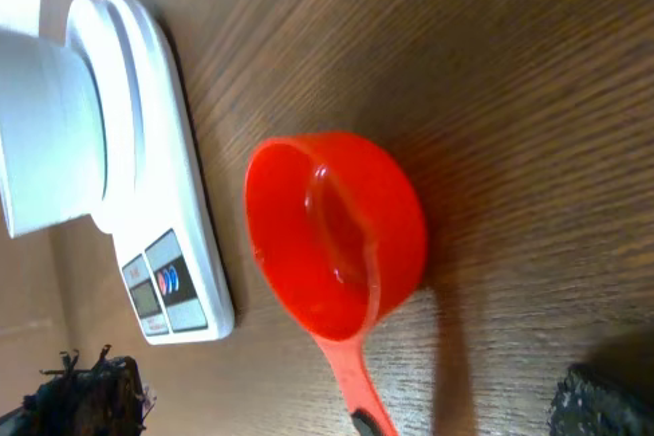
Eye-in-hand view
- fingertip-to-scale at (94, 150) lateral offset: 14.5 centimeters left
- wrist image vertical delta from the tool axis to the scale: 0.9 centimeters up
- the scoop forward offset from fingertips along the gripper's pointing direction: 4.7 centimeters
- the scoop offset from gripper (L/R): 0.8 centimeters left
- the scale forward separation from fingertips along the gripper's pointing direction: 16.0 centimeters
